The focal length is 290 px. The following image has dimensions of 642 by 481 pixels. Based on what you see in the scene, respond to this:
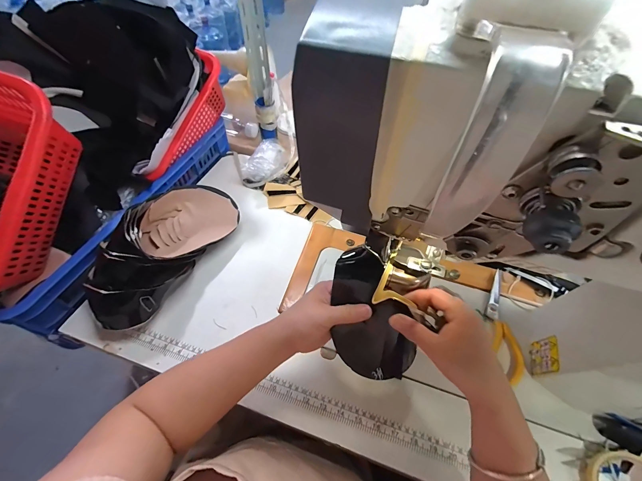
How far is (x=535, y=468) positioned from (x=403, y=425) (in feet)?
0.556

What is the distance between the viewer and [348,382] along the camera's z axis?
448mm

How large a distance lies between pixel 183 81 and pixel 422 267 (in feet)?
1.879

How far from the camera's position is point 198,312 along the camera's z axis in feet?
1.578

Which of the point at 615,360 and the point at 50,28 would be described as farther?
the point at 50,28

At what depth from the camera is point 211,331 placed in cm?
46.1

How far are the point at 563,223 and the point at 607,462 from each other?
0.454 m

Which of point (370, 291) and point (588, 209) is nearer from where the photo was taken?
point (588, 209)

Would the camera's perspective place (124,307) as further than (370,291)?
Yes

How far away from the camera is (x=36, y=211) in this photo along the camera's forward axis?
435 millimetres

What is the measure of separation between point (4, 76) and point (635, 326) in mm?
800

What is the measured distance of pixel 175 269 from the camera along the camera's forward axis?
484 mm

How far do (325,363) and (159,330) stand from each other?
10.71 inches

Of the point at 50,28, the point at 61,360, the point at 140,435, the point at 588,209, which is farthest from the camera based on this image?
the point at 61,360

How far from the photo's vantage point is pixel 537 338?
1.441ft

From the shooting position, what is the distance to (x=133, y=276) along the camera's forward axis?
17.53 inches

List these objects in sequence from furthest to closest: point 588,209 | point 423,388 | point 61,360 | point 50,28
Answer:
point 61,360 > point 50,28 > point 423,388 > point 588,209

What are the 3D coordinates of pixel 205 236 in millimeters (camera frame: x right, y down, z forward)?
(-220, -8, 546)

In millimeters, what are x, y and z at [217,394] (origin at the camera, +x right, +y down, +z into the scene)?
(-121, 180, 335)

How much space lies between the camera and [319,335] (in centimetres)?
33.4

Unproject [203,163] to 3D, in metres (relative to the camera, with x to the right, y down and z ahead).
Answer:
(-0.297, -0.193, 0.720)

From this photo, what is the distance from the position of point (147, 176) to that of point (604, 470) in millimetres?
857

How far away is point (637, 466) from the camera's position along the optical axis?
1.165ft
